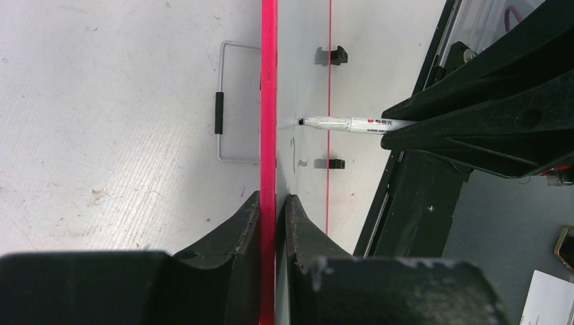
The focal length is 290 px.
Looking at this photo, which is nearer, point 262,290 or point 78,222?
point 262,290

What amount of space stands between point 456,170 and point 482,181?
0.241ft

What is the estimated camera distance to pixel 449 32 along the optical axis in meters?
0.493

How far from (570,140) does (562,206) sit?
0.668 meters

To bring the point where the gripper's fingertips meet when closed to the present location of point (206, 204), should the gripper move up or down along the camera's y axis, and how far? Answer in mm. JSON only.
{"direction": "down", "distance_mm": 32}

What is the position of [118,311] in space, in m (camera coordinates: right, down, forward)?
(-0.017, 0.015, 0.030)

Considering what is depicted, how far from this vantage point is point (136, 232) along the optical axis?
0.348 meters

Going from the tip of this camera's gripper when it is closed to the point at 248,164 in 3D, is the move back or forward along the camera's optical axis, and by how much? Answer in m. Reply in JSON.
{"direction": "forward", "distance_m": 0.240}

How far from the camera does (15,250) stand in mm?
311

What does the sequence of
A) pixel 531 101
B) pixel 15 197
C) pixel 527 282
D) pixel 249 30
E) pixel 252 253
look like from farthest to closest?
pixel 527 282 → pixel 249 30 → pixel 15 197 → pixel 531 101 → pixel 252 253

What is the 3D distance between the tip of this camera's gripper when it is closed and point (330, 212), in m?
0.296

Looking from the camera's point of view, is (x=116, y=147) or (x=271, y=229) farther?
(x=116, y=147)

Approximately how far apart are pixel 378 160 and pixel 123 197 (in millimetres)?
356

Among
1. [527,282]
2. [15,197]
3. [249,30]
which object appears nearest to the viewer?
[15,197]

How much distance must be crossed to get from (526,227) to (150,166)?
0.688 m

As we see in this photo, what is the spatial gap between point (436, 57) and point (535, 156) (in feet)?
1.315

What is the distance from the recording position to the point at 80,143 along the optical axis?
326 mm

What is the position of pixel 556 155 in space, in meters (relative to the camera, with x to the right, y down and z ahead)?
(0.129, -0.005, 0.137)

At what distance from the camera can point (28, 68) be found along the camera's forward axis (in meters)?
0.309

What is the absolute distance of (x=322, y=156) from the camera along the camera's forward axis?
0.422 m

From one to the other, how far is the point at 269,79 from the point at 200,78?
0.282 meters

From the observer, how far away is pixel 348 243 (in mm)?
444

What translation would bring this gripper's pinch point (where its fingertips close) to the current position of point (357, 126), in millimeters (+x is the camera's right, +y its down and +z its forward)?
(49, -41, 29)

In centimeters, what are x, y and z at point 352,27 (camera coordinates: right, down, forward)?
(10.1, -20.7, 43.4)

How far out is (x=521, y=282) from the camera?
22.52 inches

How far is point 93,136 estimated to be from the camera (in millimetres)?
330

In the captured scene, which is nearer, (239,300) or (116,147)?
(239,300)
